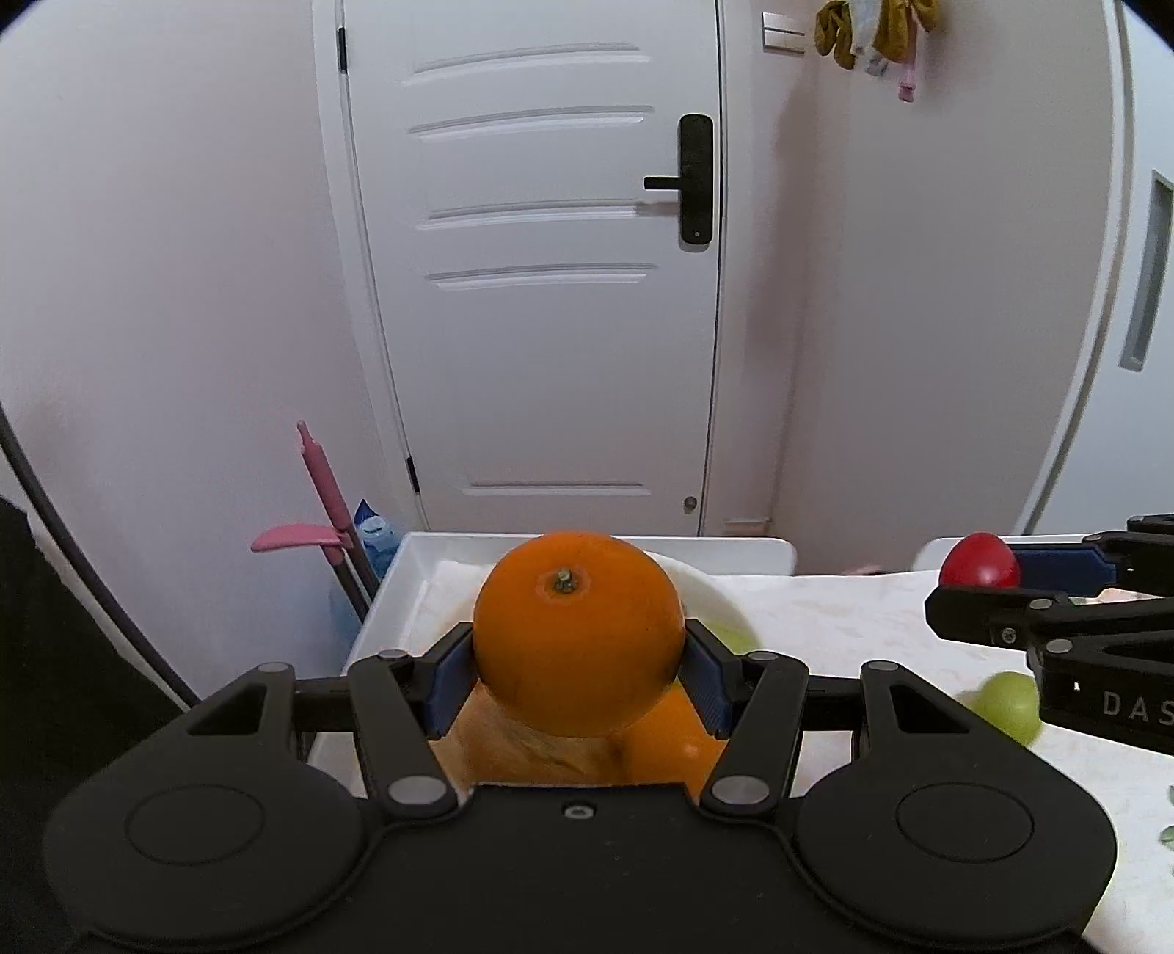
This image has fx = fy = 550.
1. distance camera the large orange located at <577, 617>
roughly 123 millimeters
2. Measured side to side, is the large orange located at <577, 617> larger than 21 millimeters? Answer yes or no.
yes
